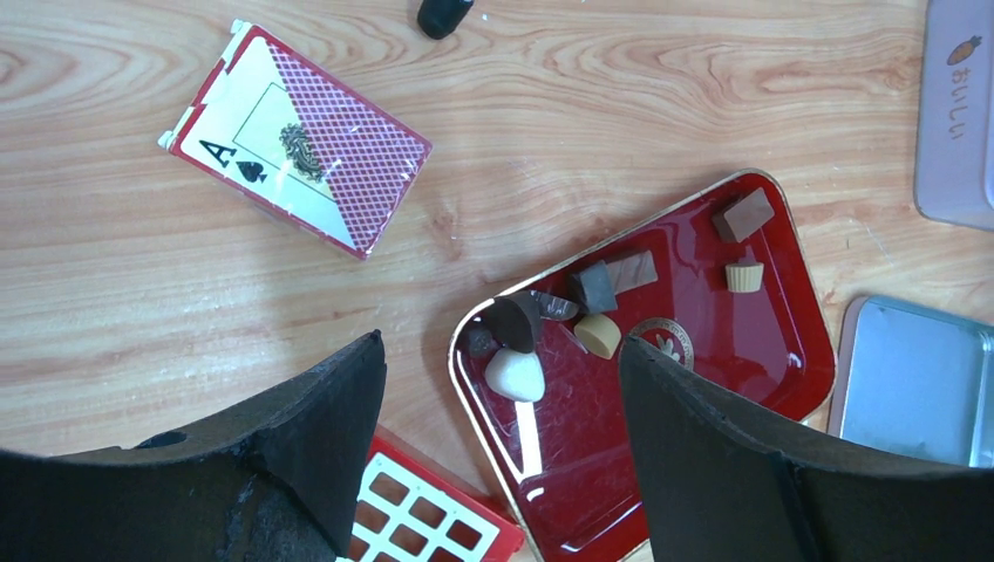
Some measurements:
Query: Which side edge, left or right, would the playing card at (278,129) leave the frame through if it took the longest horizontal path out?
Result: right
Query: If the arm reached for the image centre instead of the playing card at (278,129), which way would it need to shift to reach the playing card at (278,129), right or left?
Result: left
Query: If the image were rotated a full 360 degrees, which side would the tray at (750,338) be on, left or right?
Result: right
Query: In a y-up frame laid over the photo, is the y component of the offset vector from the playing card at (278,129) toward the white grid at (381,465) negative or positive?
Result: negative
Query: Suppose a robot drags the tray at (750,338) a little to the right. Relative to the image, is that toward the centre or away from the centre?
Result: away from the centre
